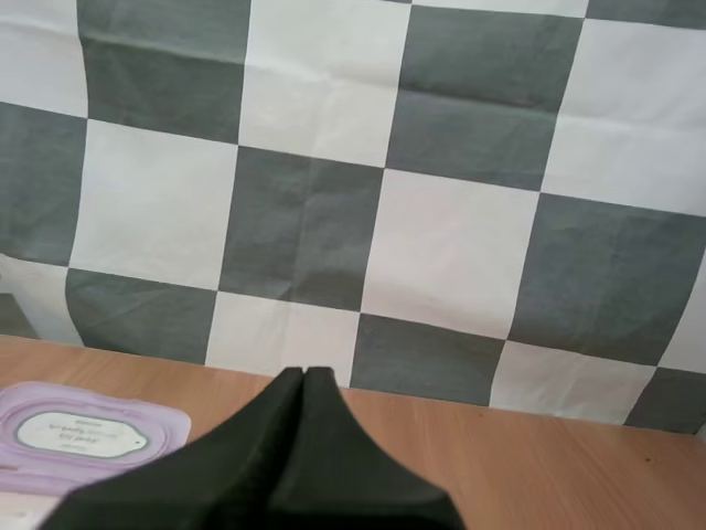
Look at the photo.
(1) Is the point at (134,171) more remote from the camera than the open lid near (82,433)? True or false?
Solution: true
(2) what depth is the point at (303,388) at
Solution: 10.6 cm
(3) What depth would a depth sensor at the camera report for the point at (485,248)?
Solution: 43.4 cm
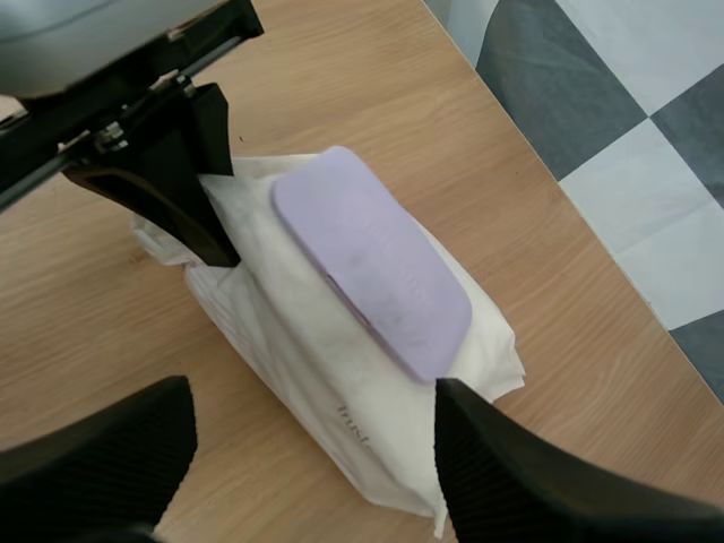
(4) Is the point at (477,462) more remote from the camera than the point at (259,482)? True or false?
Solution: false
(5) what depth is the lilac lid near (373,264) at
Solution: 18.4 cm
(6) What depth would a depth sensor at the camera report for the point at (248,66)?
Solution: 32.3 cm
